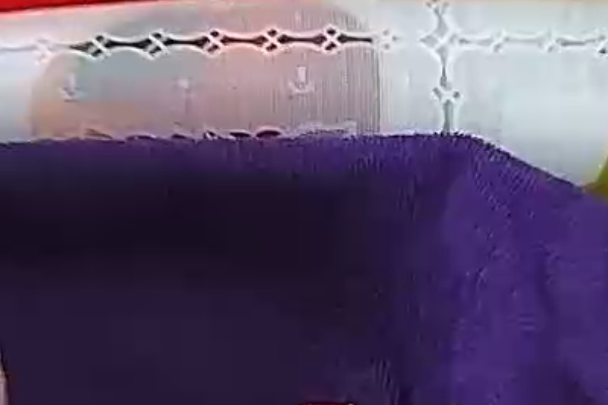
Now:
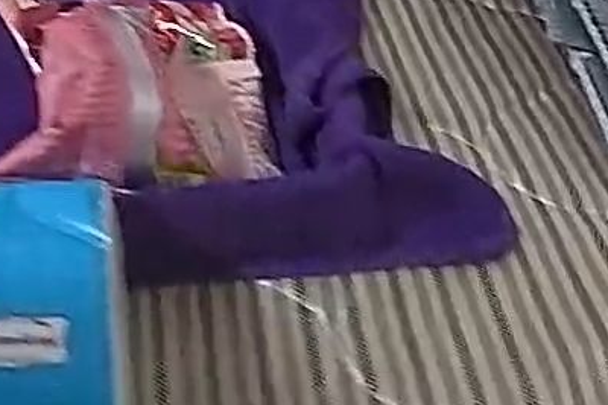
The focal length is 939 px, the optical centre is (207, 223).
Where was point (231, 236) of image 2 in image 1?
out of view
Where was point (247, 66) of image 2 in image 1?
out of view
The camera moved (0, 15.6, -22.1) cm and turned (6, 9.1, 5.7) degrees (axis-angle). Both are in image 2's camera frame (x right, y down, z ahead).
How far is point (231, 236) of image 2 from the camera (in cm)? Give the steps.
Same point in image 1: out of view, so can't triangulate
Depth by eye: about 30.0 cm
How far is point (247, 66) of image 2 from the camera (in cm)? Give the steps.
Same point in image 1: out of view, so can't triangulate
Depth by eye: about 36.1 cm
